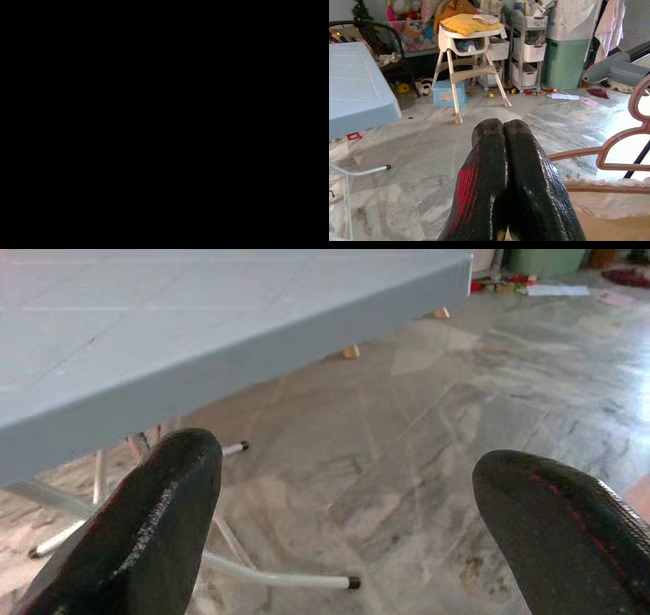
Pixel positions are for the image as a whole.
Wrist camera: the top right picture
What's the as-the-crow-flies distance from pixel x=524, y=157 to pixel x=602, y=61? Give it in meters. 0.263 m.
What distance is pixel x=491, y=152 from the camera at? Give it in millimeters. 66 mm.
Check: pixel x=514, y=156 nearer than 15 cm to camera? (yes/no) Yes.
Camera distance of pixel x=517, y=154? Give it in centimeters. 6.8 cm.
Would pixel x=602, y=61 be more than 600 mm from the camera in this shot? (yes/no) No.
